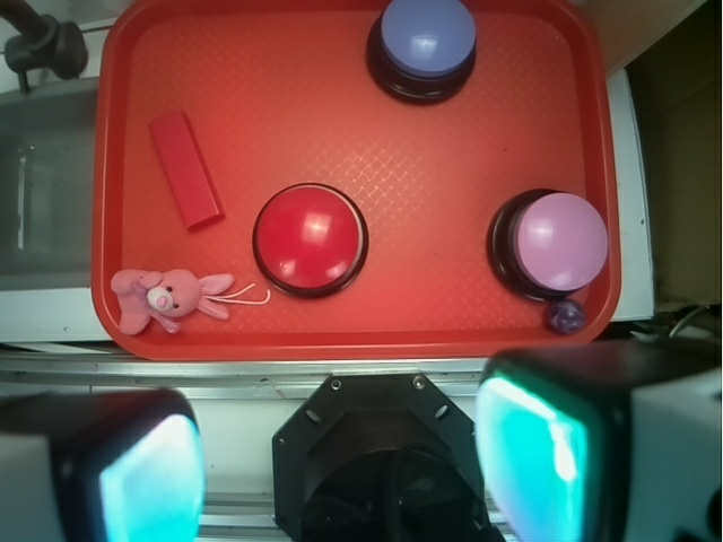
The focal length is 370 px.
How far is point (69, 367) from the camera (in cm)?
28.7
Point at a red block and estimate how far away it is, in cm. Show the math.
Location: (184, 169)
Endpoints: (166, 176), (205, 162)
Span in the image = √((205 - 166)² + (176 - 162)²) = 41 px
Real span ≈ 3.2 cm
Depth = focal length · real span / span in the image = 370 · 3.2 / 41 = 28.9 cm
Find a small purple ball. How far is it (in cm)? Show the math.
Location: (565, 317)
Endpoints: (547, 323), (584, 312)
Span in the image = √((584 - 547)² + (323 - 312)²) = 39 px
Real span ≈ 2.7 cm
Depth = focal length · real span / span in the image = 370 · 2.7 / 39 = 25.6 cm
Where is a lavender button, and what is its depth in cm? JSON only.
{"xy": [421, 37], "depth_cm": 26.2}
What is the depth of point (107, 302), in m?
0.28
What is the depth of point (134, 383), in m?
0.29
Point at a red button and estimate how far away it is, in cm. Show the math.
Location: (310, 239)
Endpoints: (309, 183), (309, 297)
Span in the image = 297 - 183 = 114 px
Real span ≈ 8.2 cm
Depth = focal length · real span / span in the image = 370 · 8.2 / 114 = 26.6 cm
